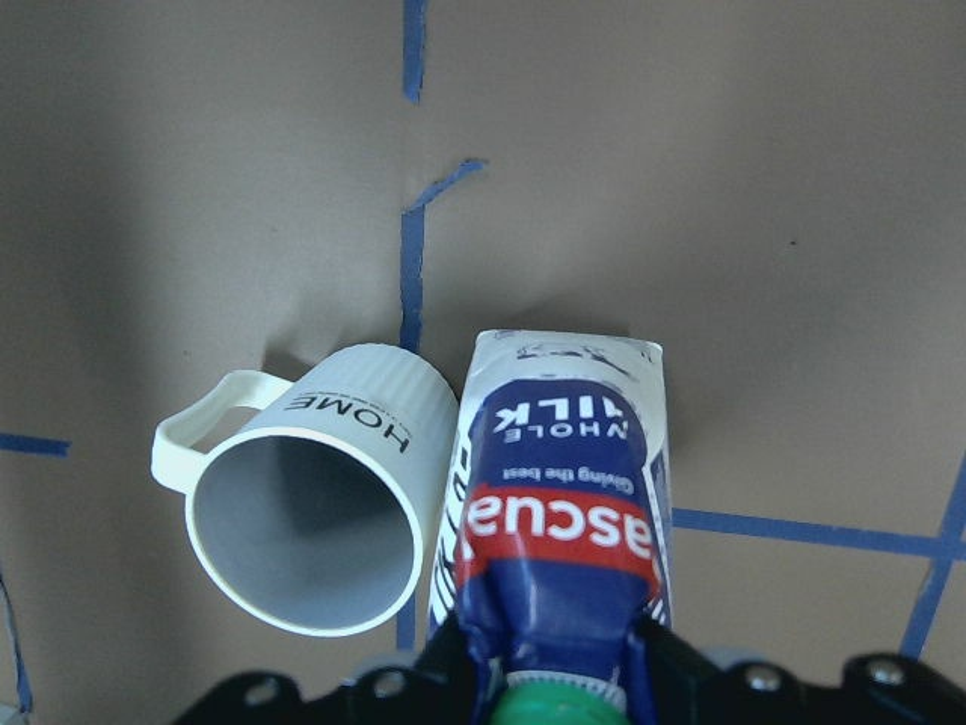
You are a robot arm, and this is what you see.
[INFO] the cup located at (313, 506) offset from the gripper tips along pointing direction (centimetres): 13.4
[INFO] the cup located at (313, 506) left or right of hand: left
